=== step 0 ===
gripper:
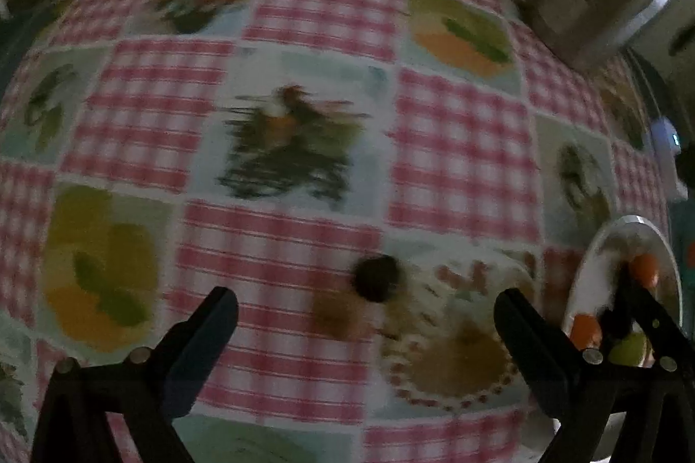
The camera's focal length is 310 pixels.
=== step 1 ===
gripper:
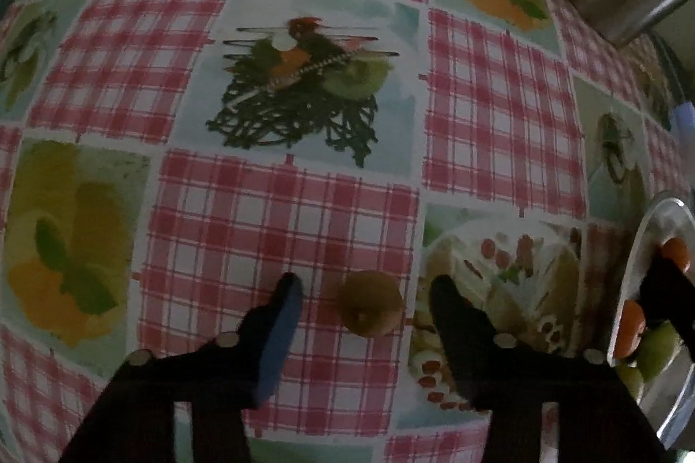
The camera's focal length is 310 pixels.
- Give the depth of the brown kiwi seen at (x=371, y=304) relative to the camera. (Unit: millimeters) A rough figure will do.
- 113 millimeters
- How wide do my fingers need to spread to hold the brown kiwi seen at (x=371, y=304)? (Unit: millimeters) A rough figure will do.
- 26 millimeters
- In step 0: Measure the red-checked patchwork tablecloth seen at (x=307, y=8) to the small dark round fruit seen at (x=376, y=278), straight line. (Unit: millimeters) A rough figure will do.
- 220 millimeters
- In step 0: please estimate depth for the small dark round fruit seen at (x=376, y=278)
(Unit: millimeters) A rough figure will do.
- 163 millimeters
